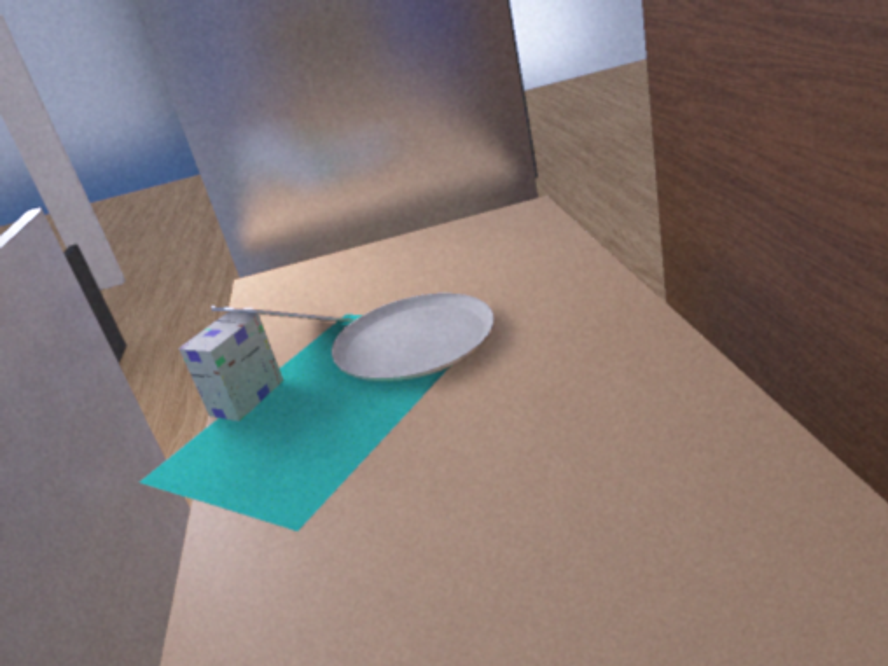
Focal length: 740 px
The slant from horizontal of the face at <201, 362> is 90°.
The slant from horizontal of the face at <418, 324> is 0°.
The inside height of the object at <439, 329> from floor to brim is 0.012 meters.
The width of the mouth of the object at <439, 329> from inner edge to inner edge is 0.205 meters.
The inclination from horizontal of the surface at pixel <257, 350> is 90°.
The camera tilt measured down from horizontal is 28°.
